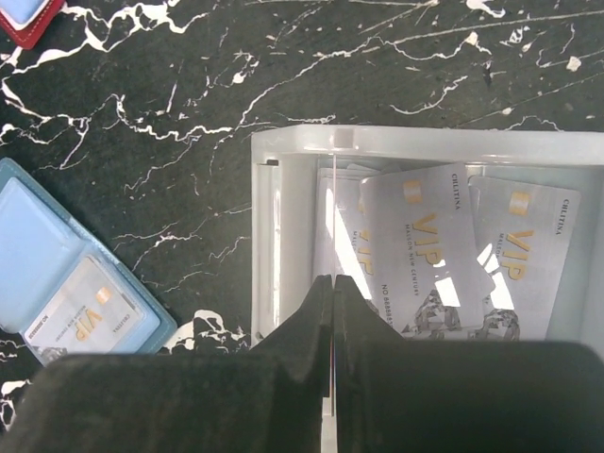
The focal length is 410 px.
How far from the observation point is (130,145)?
265mm

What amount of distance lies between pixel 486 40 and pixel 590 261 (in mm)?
122

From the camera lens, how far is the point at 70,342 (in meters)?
0.290

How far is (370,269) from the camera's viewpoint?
0.219 meters

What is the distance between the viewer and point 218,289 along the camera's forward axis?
0.261 meters

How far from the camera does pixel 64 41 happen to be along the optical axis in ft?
0.878

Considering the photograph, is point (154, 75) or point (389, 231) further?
point (154, 75)

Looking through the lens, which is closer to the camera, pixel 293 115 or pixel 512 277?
pixel 512 277

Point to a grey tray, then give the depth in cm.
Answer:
(468, 147), 13.2 cm

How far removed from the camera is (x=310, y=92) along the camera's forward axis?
0.225 m

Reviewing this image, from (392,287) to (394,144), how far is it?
0.324ft

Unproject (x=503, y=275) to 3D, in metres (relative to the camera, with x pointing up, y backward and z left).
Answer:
(-0.025, -0.202, -0.104)

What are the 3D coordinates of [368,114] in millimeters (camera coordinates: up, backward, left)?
(60, -217, -36)

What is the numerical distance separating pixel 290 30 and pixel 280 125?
50mm

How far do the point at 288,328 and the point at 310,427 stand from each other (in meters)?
0.037

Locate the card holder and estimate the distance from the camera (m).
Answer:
(10, 251), 0.287 m

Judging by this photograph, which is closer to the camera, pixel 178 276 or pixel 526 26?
pixel 526 26

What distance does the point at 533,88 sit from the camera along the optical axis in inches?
7.49

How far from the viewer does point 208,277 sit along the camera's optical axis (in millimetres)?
262
